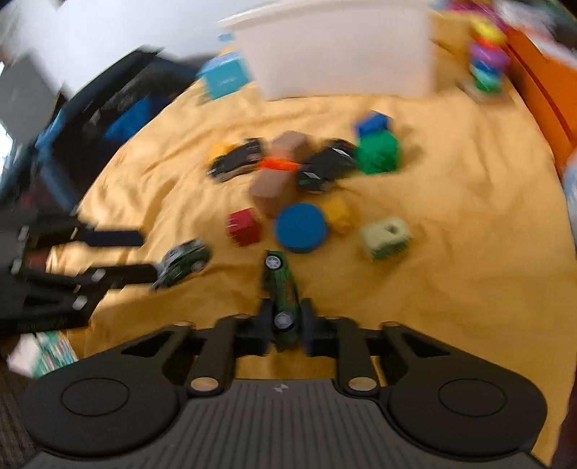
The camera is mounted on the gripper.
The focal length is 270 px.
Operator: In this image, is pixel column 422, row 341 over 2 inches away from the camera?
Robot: Yes
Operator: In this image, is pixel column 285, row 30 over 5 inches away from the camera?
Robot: Yes
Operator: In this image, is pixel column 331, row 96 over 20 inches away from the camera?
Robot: No
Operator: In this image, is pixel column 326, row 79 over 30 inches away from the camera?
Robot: No
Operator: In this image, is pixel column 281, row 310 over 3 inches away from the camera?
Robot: Yes
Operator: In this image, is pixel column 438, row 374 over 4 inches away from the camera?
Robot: No
